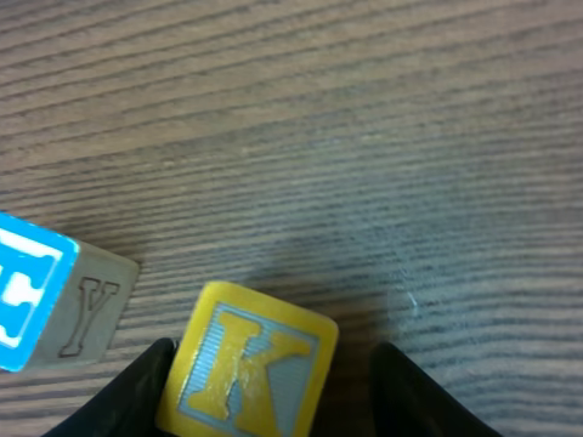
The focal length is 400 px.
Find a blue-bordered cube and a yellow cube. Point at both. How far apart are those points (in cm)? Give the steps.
Blue-bordered cube: at (24, 305), depth ≈ 8.6 cm
Yellow cube: at (250, 364), depth ≈ 7.3 cm
Gap across the image ≈ 5.2 cm
Depth gap = 8.6 - 7.3 = 1.3 cm
Distance = sqrt(gap across the image^2 + depth gap^2) = sqrt(5.2^2 + 1.3^2) = 5.4 cm
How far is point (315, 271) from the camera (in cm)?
11.2
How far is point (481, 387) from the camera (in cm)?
9.8
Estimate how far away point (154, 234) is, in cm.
12.1
